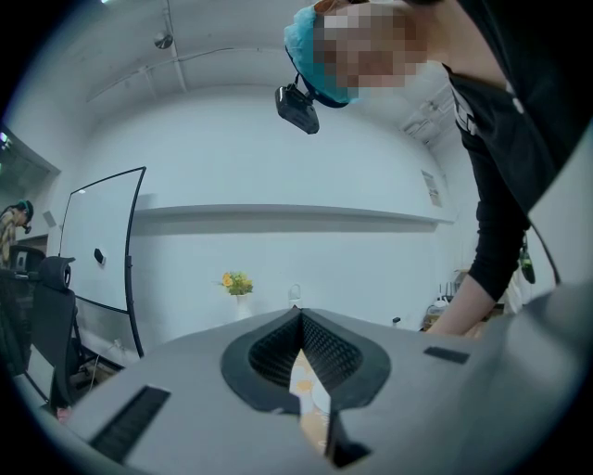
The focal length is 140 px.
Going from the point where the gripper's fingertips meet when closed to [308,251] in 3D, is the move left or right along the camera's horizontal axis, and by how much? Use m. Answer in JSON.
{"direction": "right", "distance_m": 0.068}

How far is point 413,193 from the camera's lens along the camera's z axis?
131.5 centimetres

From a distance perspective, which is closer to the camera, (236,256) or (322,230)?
(236,256)

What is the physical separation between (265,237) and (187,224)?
59.8cm

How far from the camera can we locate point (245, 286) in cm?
65.6

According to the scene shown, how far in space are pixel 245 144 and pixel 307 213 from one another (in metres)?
0.744

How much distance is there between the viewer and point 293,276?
38.80 inches

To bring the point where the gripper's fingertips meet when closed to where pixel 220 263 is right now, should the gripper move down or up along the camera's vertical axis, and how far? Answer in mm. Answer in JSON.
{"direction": "down", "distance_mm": 120}

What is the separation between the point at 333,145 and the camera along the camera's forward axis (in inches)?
44.61

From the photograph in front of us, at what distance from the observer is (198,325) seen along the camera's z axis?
768 millimetres

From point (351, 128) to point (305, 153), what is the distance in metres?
0.789

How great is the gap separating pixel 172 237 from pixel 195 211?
0.262 m

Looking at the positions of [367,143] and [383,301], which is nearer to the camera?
[383,301]

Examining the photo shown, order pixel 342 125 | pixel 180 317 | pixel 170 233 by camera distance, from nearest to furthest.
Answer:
pixel 180 317, pixel 170 233, pixel 342 125

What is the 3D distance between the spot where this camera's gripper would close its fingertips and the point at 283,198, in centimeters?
87.5

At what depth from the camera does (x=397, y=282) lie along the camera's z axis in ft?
3.921

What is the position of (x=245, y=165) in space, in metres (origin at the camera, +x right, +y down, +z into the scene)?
(-0.378, -0.519, 0.901)

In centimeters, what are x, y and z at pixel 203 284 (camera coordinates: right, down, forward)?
(-65.4, 32.1, 83.4)

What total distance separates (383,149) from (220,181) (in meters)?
1.727

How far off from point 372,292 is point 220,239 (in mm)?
1321

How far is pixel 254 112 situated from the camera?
1.016 meters

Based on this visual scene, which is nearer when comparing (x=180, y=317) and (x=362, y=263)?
(x=180, y=317)

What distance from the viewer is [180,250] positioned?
83.3 cm

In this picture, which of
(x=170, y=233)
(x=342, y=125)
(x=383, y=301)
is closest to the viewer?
(x=170, y=233)

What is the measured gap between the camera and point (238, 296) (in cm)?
63.0

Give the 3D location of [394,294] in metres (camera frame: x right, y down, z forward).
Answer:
(0.947, 0.557, 1.162)

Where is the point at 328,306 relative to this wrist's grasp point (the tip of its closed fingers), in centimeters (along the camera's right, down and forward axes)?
(22.7, 47.6, 89.1)
